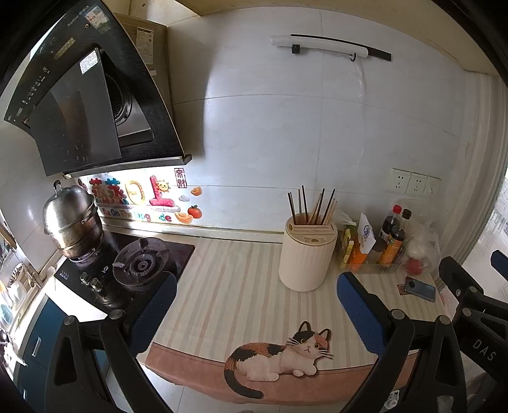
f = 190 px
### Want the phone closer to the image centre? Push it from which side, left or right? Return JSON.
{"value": "right"}

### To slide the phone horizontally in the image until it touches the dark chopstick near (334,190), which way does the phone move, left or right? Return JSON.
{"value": "left"}

